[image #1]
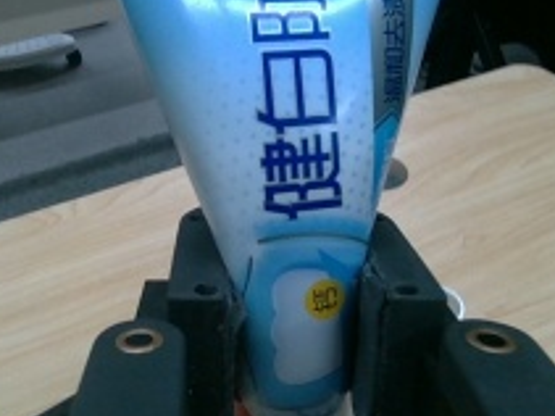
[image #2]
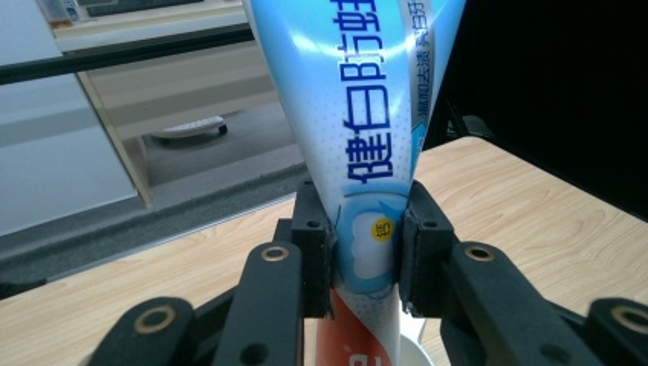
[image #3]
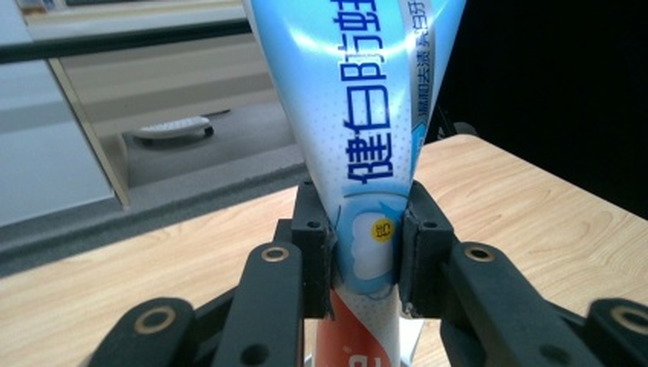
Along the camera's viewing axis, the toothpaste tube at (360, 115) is 0.080 m out.
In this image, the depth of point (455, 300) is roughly 0.071 m.
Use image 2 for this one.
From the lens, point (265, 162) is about 1.676 m away.
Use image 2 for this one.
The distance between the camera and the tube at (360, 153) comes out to 0.082 m.
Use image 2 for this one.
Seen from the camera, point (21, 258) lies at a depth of 1.243 m.
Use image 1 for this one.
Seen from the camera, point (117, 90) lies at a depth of 1.755 m.
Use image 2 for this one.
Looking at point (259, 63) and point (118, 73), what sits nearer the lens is point (118, 73).
